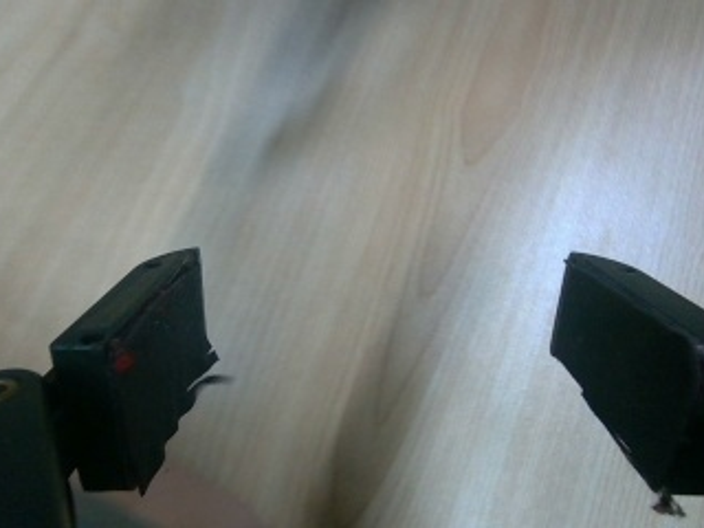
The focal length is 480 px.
the table located at 485,166 range from camera - 0.20 metres
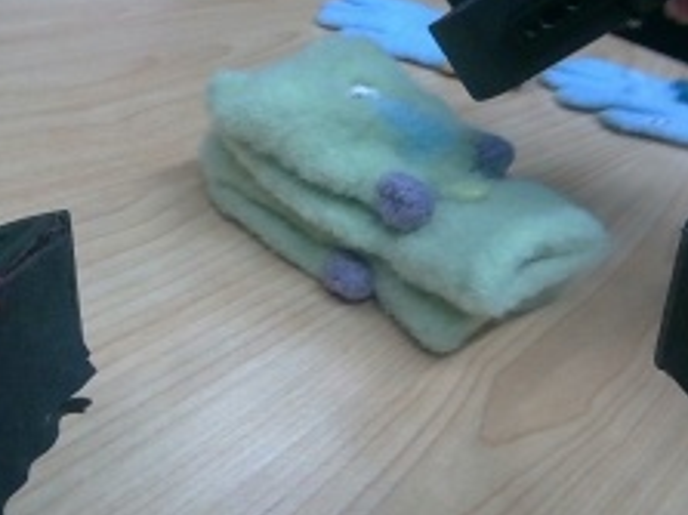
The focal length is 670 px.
the surface at 566,251 range from camera - 0.18 metres
